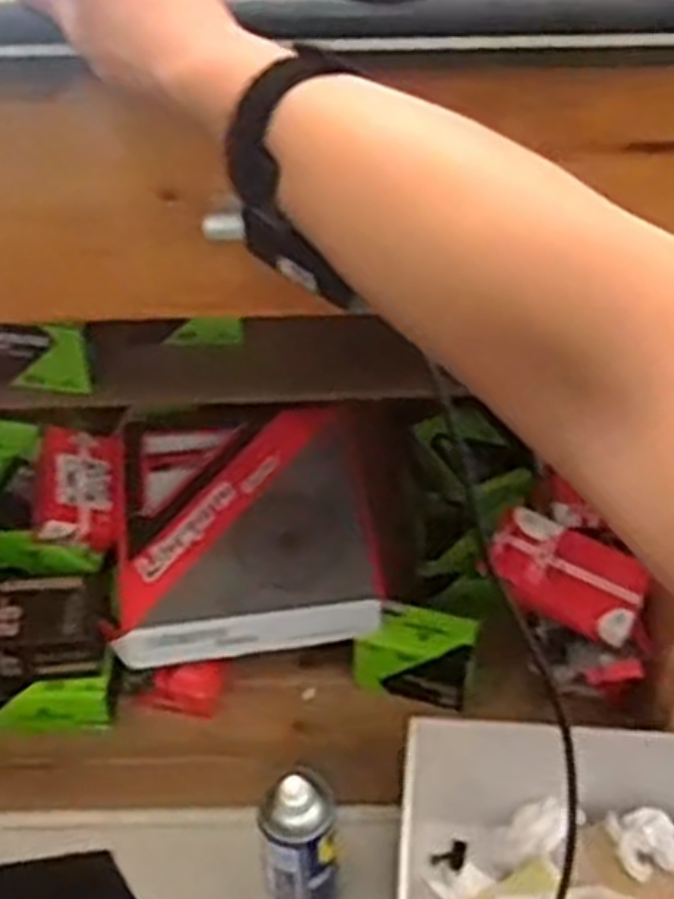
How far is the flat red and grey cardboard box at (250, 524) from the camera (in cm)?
110.8
